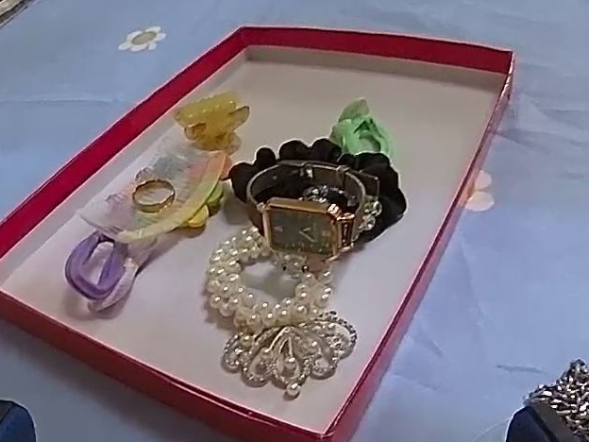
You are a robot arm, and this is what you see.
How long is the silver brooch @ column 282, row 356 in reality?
My estimate is 4.8 centimeters.

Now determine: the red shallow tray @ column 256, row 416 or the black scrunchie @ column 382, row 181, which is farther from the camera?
The black scrunchie sits farther back.

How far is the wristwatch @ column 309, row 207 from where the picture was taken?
It's 23.3 centimeters away.

